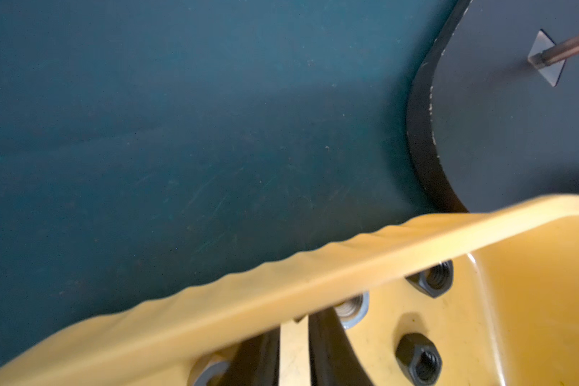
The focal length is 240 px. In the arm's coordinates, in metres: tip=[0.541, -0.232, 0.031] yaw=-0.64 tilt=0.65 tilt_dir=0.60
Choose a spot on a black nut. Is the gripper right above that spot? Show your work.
Black nut: pixel (418, 356)
Going straight down, the gripper lands at: (289, 289)
Offset right in the picture ≈ 0.058 m
Offset up in the picture ≈ -0.029 m
Picture right, in the arm's axes = (cos(yaw), sin(yaw)) = (cos(-0.64), sin(-0.64)) = (0.802, -0.597)
Picture up, in the arm's axes = (-sin(yaw), cos(yaw)) = (0.597, 0.802)
Move = offset right × picture right + offset up × picture up = 0.058 × (0.802, -0.597) + (-0.029) × (0.597, 0.802) = (0.029, -0.058) m
Goal = tip + move = (0.541, -0.232) + (0.029, -0.058) = (0.570, -0.290) m
Length of the move = √(0.029² + (-0.058)²) = 0.065 m
Lined up (within 0.02 m)? 0.065 ≥ 0.02, so no
